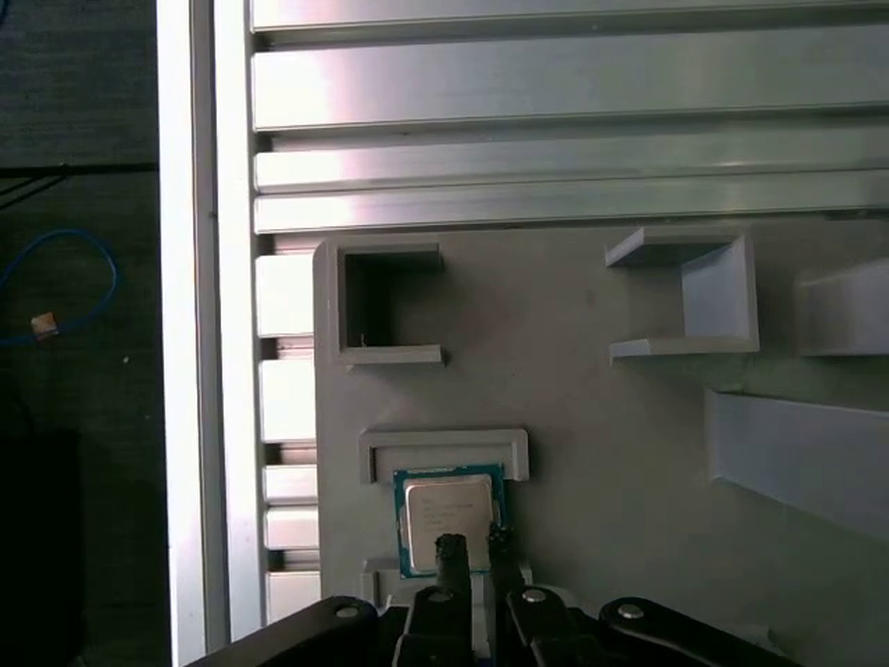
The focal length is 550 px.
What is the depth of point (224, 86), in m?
0.21
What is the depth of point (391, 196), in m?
0.21
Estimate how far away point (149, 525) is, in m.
1.06
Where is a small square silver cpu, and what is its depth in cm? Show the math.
Pixel: (442, 506)
Edge pixels: (402, 527), (490, 521)
Size in pixels = √((490 - 402)² + (527 - 521)²) = 88 px
Real size ≈ 3.0 cm
Distance from the camera = focal length × real size / size in pixels = 550 × 3.0 / 88 = 18.8 cm
